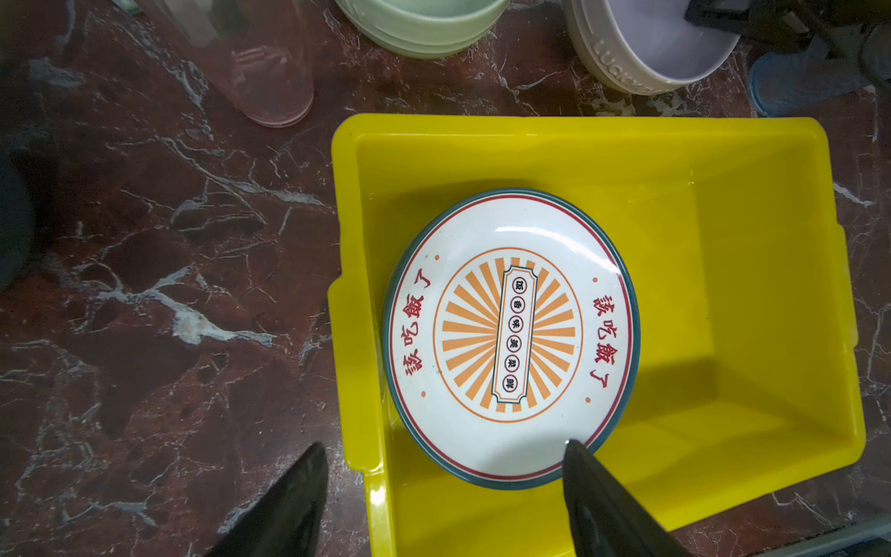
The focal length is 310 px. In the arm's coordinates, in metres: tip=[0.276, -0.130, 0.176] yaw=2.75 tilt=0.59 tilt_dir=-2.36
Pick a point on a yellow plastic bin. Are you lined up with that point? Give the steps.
Yellow plastic bin: at (710, 198)
Going straight down, the gripper lands at: (397, 373)
Error right in the image ~ 0.315 m
Error up in the image ~ 0.140 m
Image right, in the arm's axes = (cos(yaw), sin(yaw)) = (cos(2.75), sin(2.75)) = (-0.924, 0.382)
Image up, in the arm's axes = (-sin(yaw), cos(yaw)) = (-0.382, -0.924)
Move = error right * image right + error up * image up = 0.315 * (-0.924, 0.382) + 0.140 * (-0.382, -0.924) = (-0.345, -0.009) m
Goal = tip + move = (0.276, -0.130) + (-0.345, -0.009) = (-0.069, -0.139) m
Distance to move = sqrt((-0.345)**2 + (-0.009)**2) = 0.345 m
Lined up (within 0.02 m)? 0.345 >= 0.02, so no
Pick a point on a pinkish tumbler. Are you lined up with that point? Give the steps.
Pinkish tumbler: at (242, 39)
Going straight down, the gripper lands at: (397, 373)
Error right in the image ~ -0.081 m
Error up in the image ~ 0.164 m
Image right, in the arm's axes = (cos(yaw), sin(yaw)) = (cos(2.75), sin(2.75)) = (-0.924, 0.382)
Image up, in the arm's axes = (-sin(yaw), cos(yaw)) = (-0.382, -0.924)
Move = error right * image right + error up * image up = -0.081 * (-0.924, 0.382) + 0.164 * (-0.382, -0.924) = (0.012, -0.182) m
Goal = tip + move = (0.276, -0.130) + (0.012, -0.182) = (0.288, -0.312) m
Distance to move = sqrt(0.012**2 + (-0.182)**2) = 0.182 m
Lined up (within 0.02 m)? 0.182 >= 0.02, so no
